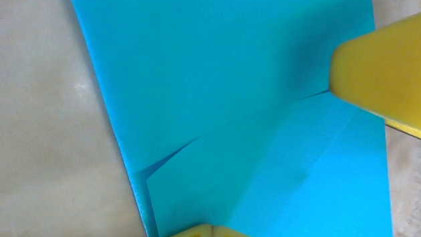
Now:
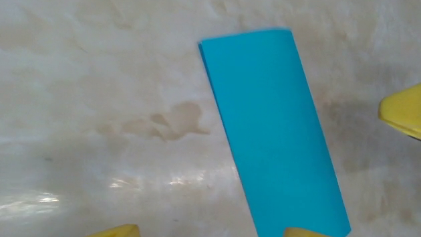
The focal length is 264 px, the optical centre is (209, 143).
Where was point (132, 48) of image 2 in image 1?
out of view
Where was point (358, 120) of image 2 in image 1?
[378, 3]
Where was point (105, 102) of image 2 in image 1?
out of view
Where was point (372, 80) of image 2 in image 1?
out of view
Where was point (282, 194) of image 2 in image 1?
[236, 187]
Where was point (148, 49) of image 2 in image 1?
out of view
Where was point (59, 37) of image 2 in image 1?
out of view
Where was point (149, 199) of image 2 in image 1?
out of view
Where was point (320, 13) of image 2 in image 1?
out of view
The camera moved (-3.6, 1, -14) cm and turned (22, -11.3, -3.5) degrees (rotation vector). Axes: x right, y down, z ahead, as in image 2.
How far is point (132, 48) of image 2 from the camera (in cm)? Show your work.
Same point in image 1: out of view, so can't triangulate
Depth ≈ 18.6 cm
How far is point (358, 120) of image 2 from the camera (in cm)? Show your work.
Same point in image 1: (378, 3)
Lens distortion: small
Corrected for the turn = (378, 3) rotated by (-22, 11.3, 3.5) degrees = (442, 116)
Shift in x = 442 − 358 = 84 px
Pixels from centre = 442 − 209 = 233 px
Depth = (focal length × move right − pixels from centre × move ahead) ÷ shift = (264 × (-3.6) − 233 × (-14)) ÷ 84 = (-950.4 − (-3262)) ÷ 84 = 2311.6 ÷ 84 = 27.5 cm
